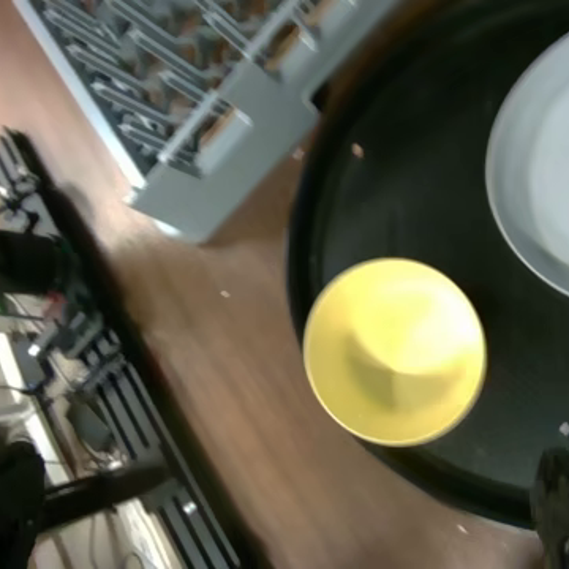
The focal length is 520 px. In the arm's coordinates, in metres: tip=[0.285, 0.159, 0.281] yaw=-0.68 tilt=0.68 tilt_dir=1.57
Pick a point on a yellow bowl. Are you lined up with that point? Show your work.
Yellow bowl: pixel (392, 334)
Going straight down, the gripper lands at: (469, 372)
Offset right in the image ~ -0.058 m
Offset up in the image ~ 0.022 m
Image right, in the arm's axes = (cos(yaw), sin(yaw)) = (cos(-0.68), sin(-0.68)) = (0.778, -0.629)
Image up, in the arm's axes = (-sin(yaw), cos(yaw)) = (0.629, 0.778)
Move = offset right * image right + offset up * image up = -0.058 * (0.778, -0.629) + 0.022 * (0.629, 0.778) = (-0.031, 0.054) m
Goal = tip + move = (0.285, 0.159) + (-0.031, 0.054) = (0.254, 0.213) m
Distance to move = sqrt((-0.031)**2 + 0.054**2) = 0.062 m
Lined up (within 0.02 m)? 0.062 >= 0.02, so no
